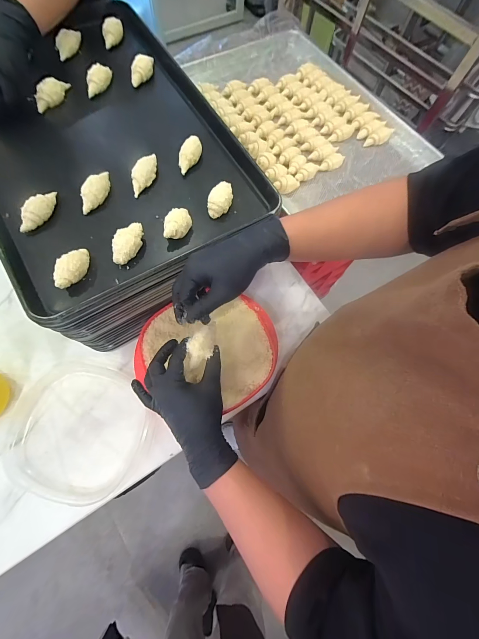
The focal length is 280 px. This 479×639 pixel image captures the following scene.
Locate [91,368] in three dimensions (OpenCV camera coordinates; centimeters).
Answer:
(-27.9, 9.3, 52.9)

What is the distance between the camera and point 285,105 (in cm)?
70.2

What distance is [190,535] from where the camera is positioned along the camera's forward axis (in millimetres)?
1239

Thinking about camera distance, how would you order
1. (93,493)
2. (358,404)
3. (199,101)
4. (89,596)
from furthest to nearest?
(89,596)
(199,101)
(93,493)
(358,404)

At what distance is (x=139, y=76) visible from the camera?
0.53 metres

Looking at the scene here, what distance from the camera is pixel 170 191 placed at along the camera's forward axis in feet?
1.52

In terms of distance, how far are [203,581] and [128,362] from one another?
3.575 feet

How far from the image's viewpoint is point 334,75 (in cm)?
74.0

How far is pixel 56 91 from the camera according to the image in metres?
0.50

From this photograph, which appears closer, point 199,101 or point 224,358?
point 224,358

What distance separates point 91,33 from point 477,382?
0.87m

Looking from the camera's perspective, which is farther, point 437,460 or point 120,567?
point 120,567

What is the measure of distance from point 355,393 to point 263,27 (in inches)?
39.75

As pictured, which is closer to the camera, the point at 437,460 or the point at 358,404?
the point at 437,460

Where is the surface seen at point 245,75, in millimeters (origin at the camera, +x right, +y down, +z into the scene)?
(18, -680, 784)

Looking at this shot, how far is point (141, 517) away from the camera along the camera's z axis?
1.24m

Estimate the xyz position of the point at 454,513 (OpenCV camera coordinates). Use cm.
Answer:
(10.6, 9.5, 13.8)

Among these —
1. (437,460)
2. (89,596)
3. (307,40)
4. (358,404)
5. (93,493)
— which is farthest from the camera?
(89,596)

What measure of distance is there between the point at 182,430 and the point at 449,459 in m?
0.27

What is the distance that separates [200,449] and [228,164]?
0.46 meters

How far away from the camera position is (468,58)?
0.62 m

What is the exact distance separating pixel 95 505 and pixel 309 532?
34.5 cm

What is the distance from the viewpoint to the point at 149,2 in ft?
5.74
